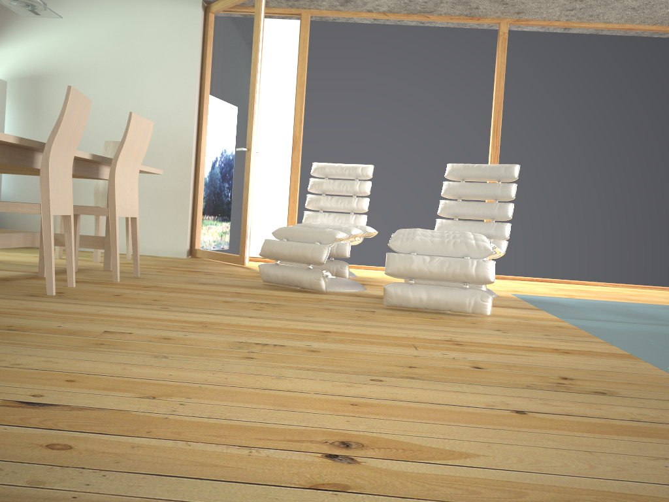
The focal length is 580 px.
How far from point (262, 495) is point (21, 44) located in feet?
19.4

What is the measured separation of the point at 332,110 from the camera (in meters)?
5.57

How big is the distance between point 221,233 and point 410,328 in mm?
3047

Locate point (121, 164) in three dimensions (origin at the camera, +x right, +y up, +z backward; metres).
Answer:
(-1.29, 0.42, -3.51)

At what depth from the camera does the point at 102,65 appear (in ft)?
18.2

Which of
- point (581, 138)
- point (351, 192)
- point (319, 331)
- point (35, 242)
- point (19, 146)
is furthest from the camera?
point (581, 138)

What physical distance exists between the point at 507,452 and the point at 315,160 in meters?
4.57

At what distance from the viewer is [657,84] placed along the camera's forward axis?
540 centimetres

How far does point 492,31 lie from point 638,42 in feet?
4.44

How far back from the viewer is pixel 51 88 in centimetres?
557

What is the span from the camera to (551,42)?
5442 millimetres

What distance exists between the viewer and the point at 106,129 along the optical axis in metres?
5.54

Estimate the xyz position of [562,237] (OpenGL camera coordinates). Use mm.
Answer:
(2158, -38, -5473)

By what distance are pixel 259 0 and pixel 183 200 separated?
1.93 metres

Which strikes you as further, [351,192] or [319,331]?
[351,192]

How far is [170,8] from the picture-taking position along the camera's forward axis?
549 centimetres

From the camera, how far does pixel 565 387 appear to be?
1.74m

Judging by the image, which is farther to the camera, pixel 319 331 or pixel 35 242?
pixel 35 242

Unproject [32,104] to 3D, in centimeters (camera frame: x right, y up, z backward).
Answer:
(-291, 124, -558)

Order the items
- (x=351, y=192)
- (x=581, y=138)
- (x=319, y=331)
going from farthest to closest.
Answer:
(x=581, y=138) → (x=351, y=192) → (x=319, y=331)

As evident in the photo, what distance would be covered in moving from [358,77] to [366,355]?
4.04 meters

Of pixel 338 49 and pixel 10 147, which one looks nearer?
pixel 10 147

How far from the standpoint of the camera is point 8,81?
18.3 feet
